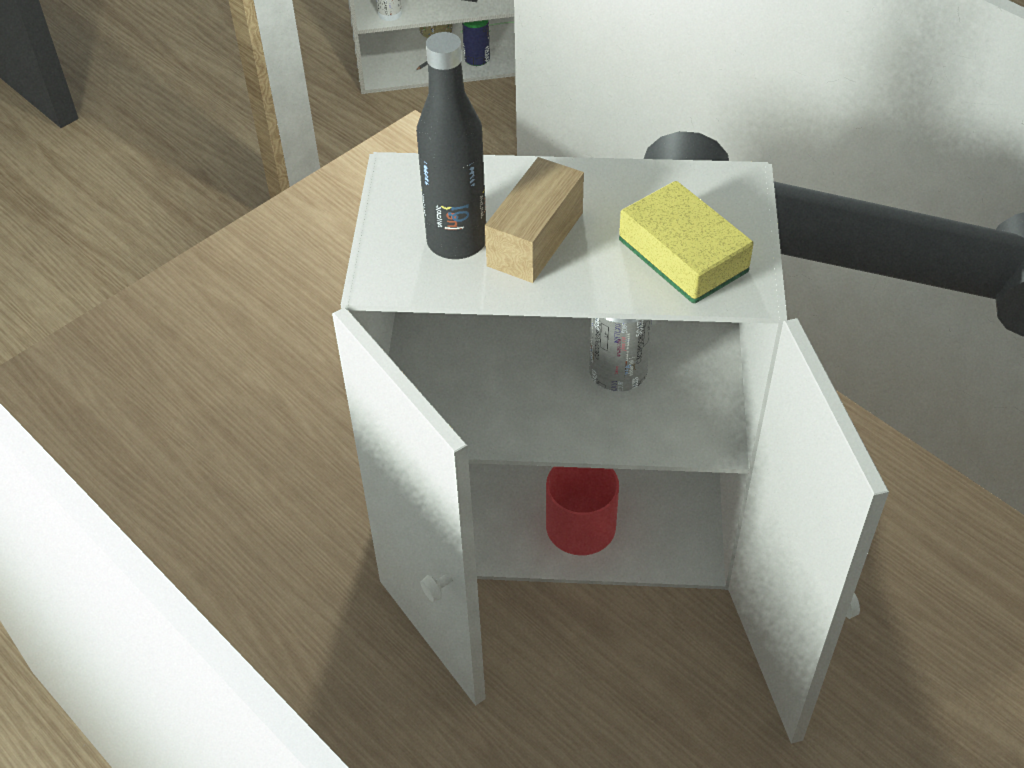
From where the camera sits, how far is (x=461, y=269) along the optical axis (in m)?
1.291

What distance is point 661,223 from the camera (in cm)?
127.0

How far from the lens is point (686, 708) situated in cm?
151.7

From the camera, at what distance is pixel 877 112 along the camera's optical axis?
1.807 metres

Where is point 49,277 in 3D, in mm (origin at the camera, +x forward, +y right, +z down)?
(2941, -1019, -235)

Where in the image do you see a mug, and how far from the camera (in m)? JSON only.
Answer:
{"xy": [581, 498], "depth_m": 1.691}

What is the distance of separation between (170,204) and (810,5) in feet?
5.784

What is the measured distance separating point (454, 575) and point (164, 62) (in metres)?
2.474

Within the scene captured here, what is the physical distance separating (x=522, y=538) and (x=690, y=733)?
0.318 meters

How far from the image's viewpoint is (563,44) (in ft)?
7.297

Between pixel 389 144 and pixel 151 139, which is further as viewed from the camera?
pixel 151 139

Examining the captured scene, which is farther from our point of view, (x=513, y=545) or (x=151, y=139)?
(x=151, y=139)

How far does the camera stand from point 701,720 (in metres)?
1.507

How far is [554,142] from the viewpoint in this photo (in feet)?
7.883

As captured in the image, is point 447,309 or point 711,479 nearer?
point 447,309

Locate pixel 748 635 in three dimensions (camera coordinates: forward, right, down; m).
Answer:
(1.565, 0.277, 0.295)

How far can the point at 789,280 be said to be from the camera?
214.0 cm

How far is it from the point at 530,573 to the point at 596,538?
91mm

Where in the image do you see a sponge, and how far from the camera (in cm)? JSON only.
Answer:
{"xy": [685, 241], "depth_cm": 125.4}
